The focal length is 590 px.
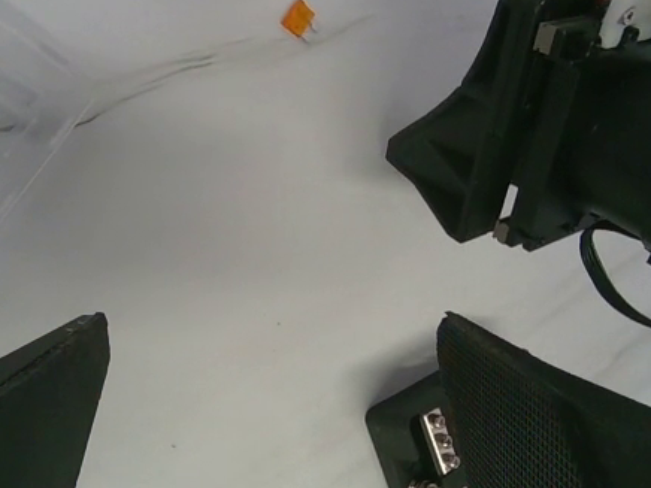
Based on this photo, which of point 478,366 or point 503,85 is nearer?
point 478,366

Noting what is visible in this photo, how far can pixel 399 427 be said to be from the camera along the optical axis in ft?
0.889

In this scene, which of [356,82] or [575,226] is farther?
[356,82]

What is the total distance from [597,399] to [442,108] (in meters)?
0.186

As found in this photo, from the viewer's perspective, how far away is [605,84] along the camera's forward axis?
20.9 centimetres

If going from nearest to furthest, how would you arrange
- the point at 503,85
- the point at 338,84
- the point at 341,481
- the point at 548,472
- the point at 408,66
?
the point at 548,472, the point at 503,85, the point at 341,481, the point at 338,84, the point at 408,66

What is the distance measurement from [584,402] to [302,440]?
0.642ft

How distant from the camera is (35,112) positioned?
0.754ft

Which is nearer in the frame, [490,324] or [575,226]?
[575,226]

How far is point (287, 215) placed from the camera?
11.16 inches

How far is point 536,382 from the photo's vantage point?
0.326 ft

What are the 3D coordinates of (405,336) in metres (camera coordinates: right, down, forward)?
(0.041, 0.048, 0.309)

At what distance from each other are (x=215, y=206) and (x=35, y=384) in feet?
0.555

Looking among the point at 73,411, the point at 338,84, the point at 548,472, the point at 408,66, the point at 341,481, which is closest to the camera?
the point at 548,472

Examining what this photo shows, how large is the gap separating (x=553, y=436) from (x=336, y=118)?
238 millimetres

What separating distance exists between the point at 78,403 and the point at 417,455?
0.602 ft

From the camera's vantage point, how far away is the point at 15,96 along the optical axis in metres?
0.227

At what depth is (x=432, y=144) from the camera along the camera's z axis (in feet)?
0.907

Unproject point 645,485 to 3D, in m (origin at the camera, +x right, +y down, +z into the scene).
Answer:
(0.036, 0.028, 0.069)

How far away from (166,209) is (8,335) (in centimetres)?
8.2

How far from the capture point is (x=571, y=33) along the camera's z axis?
195 mm

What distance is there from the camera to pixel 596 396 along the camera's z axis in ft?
0.311

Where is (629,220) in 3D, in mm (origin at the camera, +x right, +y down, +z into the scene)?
(103, -8, 209)
